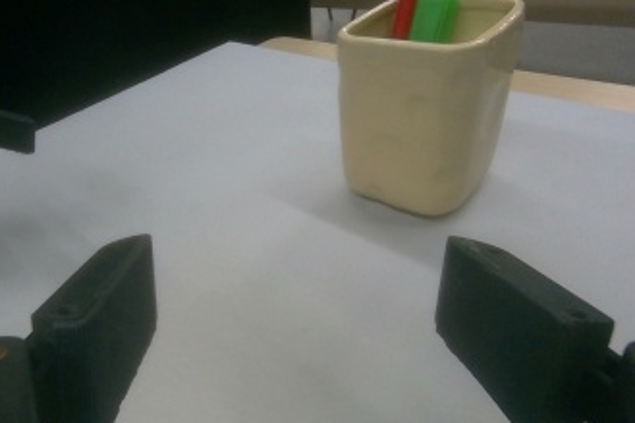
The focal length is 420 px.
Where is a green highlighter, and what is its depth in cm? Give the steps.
Position in the image: (433, 24)
Endpoints: (414, 21), (454, 21)
Size in the image = 454 − 414 = 40 px
Physical size ≈ 2.3 cm
Distance = focal length × physical size / size in the image = 420 × 2.3 / 40 = 24.1 cm
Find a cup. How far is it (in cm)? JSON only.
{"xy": [421, 91], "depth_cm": 21.6}
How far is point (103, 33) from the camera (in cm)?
96.8
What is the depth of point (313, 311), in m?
0.234
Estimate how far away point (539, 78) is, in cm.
43.7
